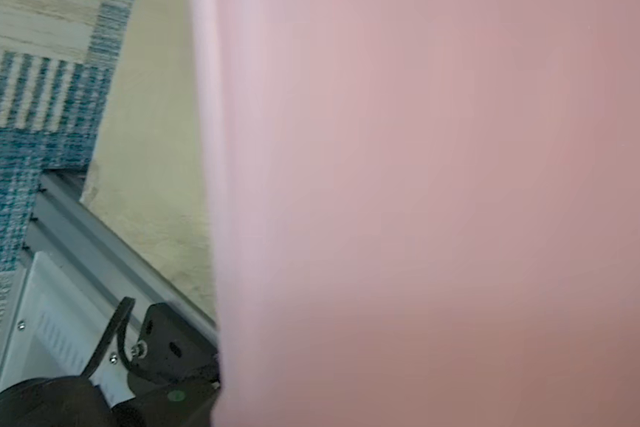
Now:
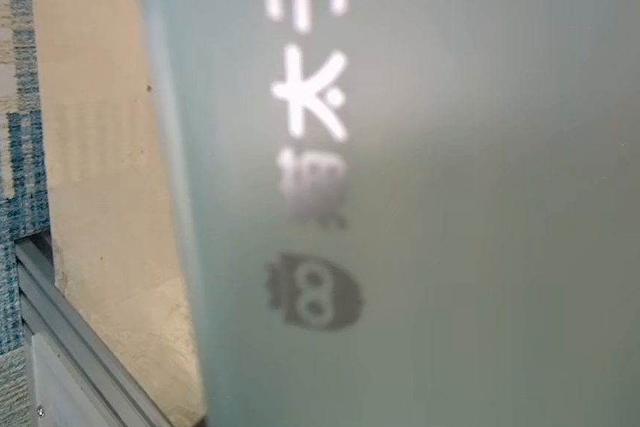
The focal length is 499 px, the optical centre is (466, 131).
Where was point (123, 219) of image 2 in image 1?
[179, 127]
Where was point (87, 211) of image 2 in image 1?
[142, 128]
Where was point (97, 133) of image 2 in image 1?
[174, 66]
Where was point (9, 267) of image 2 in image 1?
[31, 192]
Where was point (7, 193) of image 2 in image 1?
[52, 127]
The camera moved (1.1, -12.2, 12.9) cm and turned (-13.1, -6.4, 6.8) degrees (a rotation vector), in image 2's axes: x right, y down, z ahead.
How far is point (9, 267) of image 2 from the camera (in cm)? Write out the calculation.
In image 1: (31, 192)
Lens distortion: small, but non-square pixels can throw off triangulation
Estimated depth: about 42.0 cm
